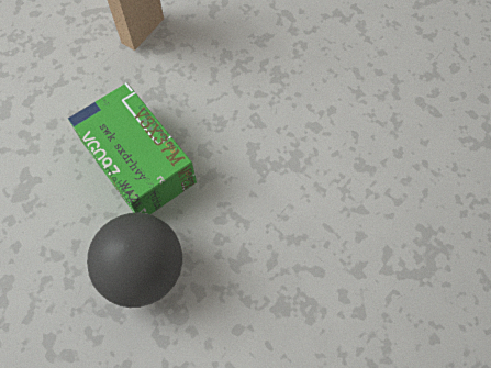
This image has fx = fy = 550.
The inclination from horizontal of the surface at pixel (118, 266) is 24°.
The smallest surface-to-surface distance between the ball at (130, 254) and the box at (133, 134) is 0.6 cm.
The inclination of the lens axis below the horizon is 67°.
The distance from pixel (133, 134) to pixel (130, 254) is 9.5 cm.
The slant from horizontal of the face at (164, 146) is 0°.
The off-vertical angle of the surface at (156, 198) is 0°.
